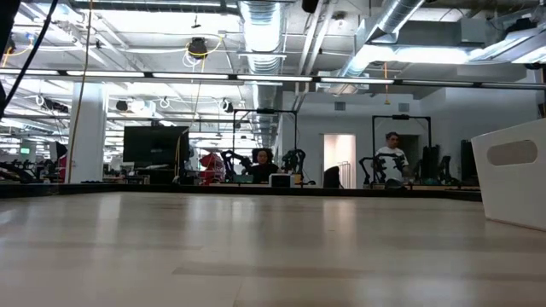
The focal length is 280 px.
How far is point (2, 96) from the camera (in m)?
0.39
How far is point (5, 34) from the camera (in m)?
0.39
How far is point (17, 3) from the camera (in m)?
0.40
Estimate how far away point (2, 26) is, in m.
0.39
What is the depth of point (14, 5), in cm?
39.5
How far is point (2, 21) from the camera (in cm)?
38.5
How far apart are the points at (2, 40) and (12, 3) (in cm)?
5.3
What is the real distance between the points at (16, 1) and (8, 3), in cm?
1.3
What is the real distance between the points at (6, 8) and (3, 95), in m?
0.12
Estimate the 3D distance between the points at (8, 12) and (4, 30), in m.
0.03
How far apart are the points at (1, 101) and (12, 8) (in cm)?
13.2
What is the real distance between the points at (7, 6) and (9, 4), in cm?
0.5
